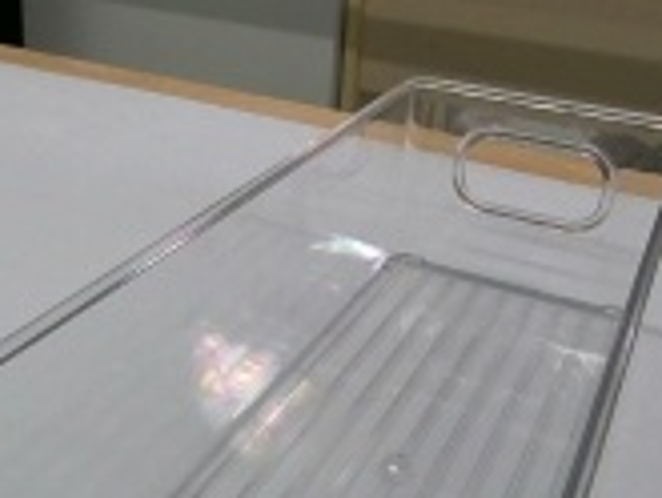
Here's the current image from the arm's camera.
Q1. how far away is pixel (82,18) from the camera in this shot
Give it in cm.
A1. Around 180.5 cm.

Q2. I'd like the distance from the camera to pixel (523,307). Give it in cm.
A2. Around 32.4 cm.

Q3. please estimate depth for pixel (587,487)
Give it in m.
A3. Around 0.130 m.

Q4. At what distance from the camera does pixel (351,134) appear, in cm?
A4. Around 28.0 cm.

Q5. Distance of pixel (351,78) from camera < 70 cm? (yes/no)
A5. No.

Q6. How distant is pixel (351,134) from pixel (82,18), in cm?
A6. Around 167.7 cm.

